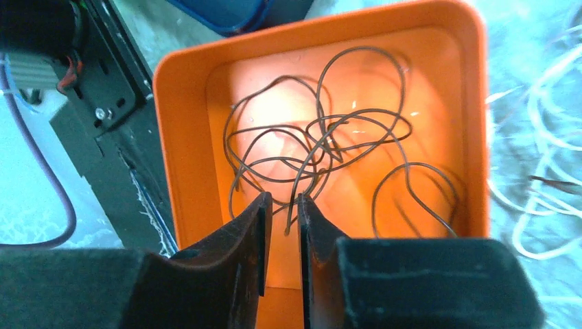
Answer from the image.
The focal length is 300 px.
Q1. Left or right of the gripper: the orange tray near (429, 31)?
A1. Looks like right.

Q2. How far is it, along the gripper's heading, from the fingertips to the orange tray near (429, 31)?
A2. About 98 mm along the axis.

